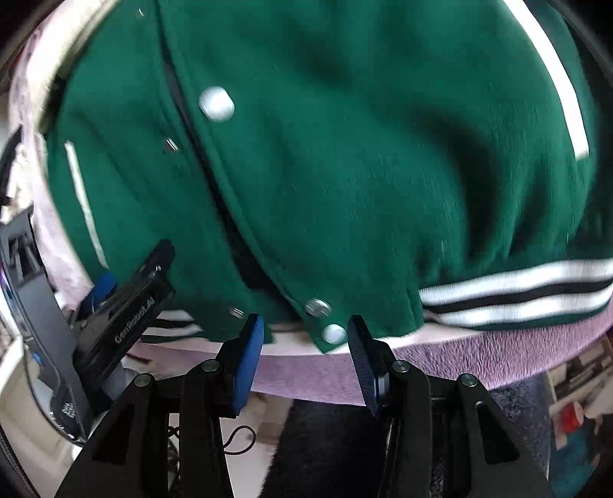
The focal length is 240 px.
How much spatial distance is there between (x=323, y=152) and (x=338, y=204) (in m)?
0.03

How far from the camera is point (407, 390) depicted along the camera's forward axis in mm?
68

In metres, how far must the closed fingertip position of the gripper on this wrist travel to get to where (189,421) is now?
0.08

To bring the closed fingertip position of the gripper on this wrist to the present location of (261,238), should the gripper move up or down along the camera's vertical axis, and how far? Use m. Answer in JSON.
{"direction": "up", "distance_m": 0.050}

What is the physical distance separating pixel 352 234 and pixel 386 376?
7.9cm

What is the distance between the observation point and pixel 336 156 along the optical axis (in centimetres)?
11.1

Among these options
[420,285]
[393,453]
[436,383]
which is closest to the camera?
[393,453]

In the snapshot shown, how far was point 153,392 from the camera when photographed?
0.07 meters

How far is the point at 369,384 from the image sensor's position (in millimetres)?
84

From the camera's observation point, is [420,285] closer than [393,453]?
No

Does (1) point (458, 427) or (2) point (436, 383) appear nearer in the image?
(1) point (458, 427)

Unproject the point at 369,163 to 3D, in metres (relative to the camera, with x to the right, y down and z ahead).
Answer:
(0.034, -0.049, 0.110)

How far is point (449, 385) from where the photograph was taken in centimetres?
7.4

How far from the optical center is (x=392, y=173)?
0.358 ft

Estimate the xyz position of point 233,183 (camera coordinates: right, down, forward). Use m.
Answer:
(-0.040, -0.045, 0.128)

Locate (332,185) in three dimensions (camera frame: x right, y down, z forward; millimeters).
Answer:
(15, -39, 118)

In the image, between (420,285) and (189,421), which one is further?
(420,285)

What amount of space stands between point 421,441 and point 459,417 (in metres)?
0.02

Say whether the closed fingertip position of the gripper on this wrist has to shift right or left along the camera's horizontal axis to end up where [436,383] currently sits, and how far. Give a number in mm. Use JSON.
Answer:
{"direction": "right", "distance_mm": 54}

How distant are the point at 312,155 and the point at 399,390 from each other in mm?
112

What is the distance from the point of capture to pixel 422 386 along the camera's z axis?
69mm

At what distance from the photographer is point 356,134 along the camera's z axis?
0.10 metres

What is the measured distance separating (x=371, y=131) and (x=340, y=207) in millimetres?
44

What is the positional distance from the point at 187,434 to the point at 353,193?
4.98 inches

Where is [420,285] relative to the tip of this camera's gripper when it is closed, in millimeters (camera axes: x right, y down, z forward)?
(75, -21, 11)

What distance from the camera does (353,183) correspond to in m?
0.12

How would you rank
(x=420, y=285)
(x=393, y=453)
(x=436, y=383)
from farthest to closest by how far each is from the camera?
1. (x=420, y=285)
2. (x=436, y=383)
3. (x=393, y=453)
